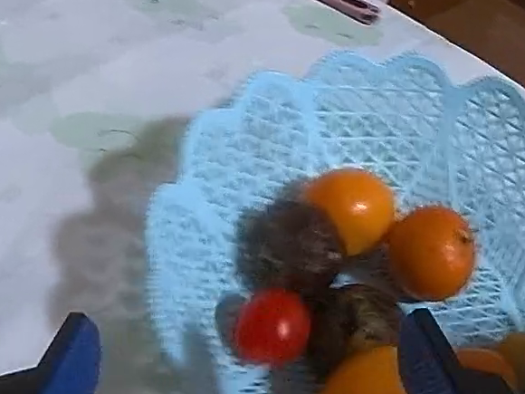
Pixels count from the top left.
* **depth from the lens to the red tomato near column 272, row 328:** 17.9 cm
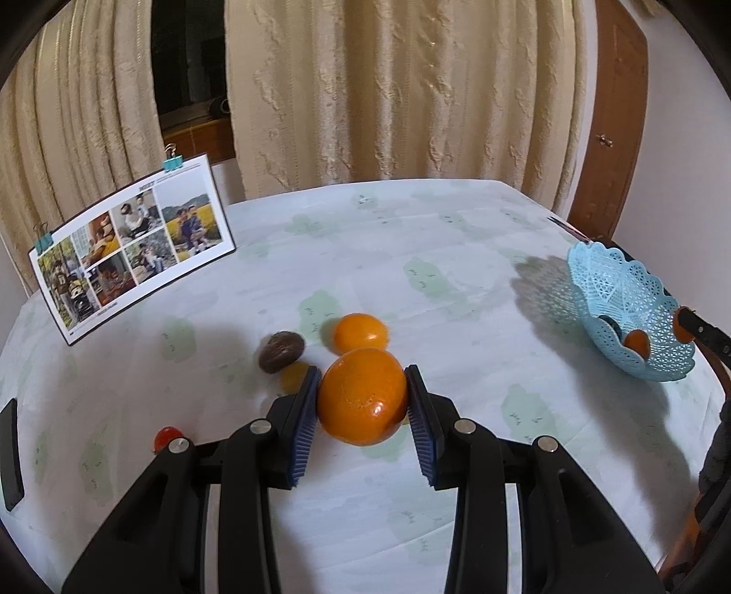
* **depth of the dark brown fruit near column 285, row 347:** 20.0 cm
